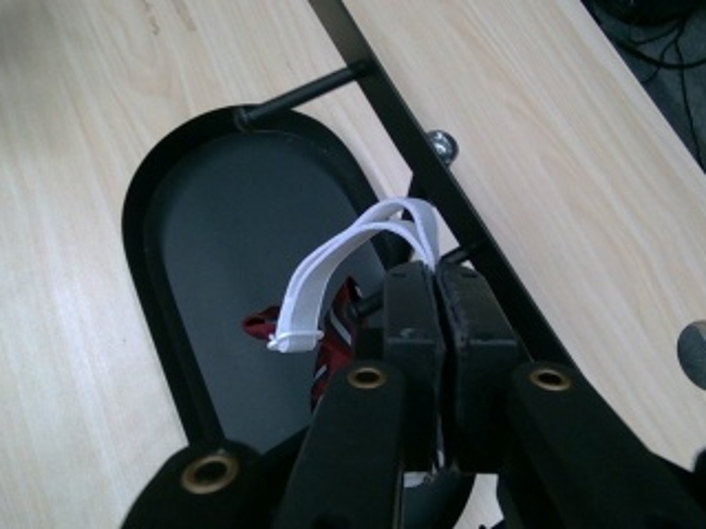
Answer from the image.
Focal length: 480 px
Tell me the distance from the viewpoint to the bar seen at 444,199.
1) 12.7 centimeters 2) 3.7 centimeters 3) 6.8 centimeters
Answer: 1
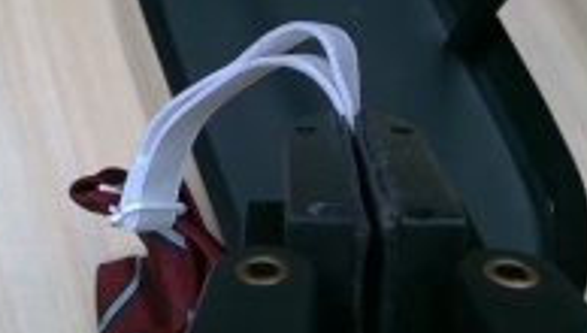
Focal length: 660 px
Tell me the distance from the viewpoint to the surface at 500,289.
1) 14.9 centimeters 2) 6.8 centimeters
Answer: 2
